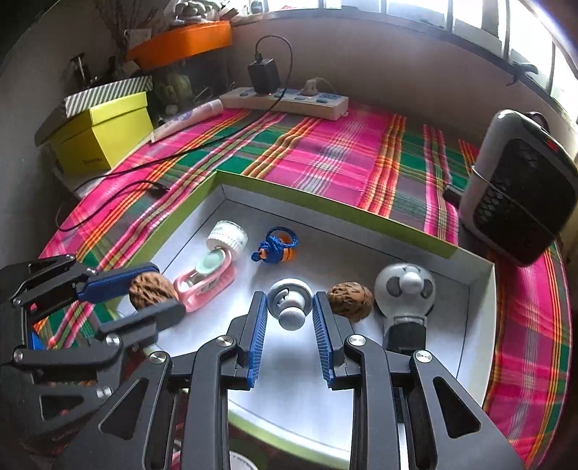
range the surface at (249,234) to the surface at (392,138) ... 26.1 cm
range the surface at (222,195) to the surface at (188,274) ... 9.0 cm
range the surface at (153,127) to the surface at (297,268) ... 47.0 cm
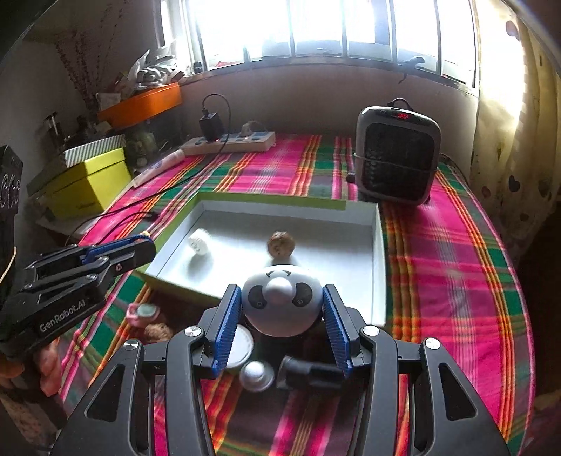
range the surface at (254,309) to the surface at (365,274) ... 14.0 cm
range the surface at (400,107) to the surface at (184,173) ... 56.9 cm
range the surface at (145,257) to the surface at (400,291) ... 22.9 cm
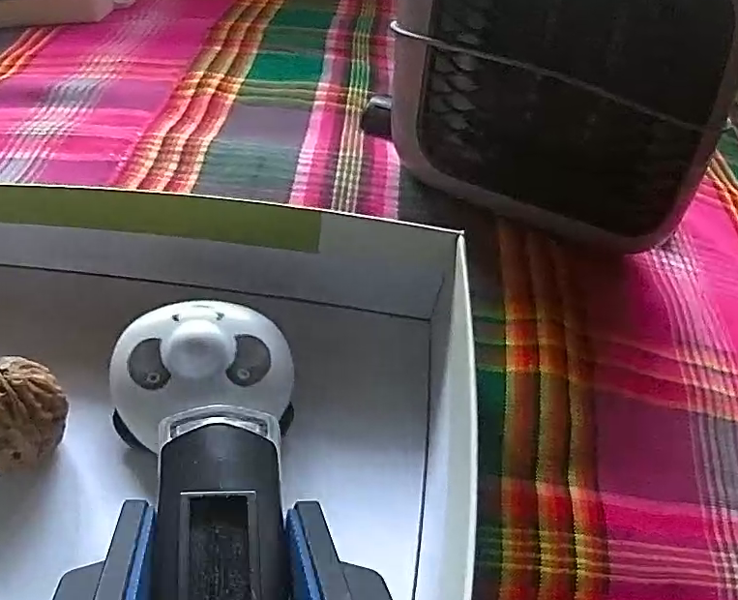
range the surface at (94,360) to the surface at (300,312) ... 6.1 cm
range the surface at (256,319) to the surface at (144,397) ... 3.3 cm
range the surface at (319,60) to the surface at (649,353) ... 21.6 cm
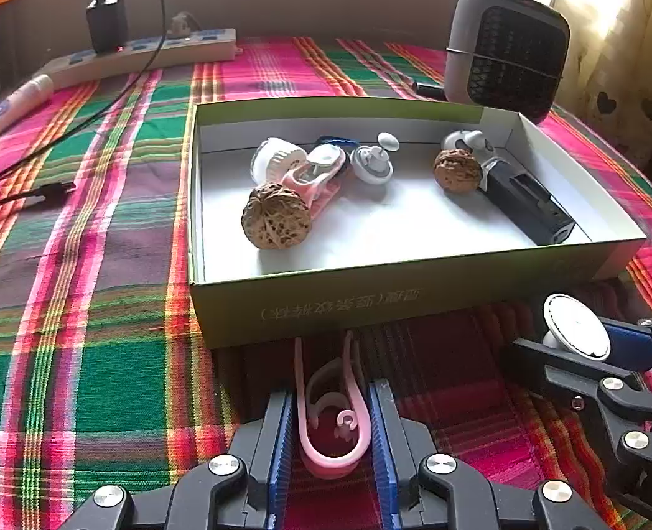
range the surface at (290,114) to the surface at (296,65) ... 20.4 cm
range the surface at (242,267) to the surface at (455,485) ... 12.3 cm
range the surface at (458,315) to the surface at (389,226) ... 6.0 cm
